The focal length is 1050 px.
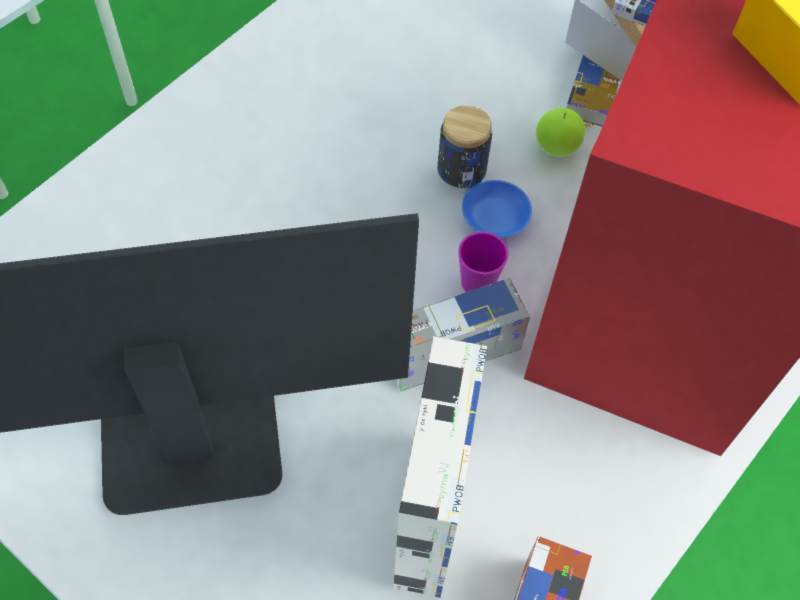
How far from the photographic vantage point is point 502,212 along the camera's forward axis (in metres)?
1.509

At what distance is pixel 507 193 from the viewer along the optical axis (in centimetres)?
151.9

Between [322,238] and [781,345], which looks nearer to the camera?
[322,238]

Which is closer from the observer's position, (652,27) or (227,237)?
(227,237)

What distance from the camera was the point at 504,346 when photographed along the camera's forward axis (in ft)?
4.514

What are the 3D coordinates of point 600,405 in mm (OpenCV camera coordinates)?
(259, 136, 1357)

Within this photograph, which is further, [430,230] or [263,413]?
[430,230]

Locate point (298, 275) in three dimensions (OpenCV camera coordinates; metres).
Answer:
(-0.098, -0.024, 1.014)

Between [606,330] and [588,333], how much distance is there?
0.090 ft

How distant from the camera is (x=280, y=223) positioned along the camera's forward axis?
4.908 ft

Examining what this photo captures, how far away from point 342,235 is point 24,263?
0.929 feet

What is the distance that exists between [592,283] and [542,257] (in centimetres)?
34.6

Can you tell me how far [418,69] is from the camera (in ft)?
5.391

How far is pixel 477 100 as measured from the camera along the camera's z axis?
1.615 metres

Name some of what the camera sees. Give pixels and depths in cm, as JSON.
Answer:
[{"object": "box", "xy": [468, 322], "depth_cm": 132.1}, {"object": "jar", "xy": [464, 146], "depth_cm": 144.7}]

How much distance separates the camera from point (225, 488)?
1.291 meters

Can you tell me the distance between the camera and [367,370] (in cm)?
122.3

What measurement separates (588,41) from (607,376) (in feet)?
1.894
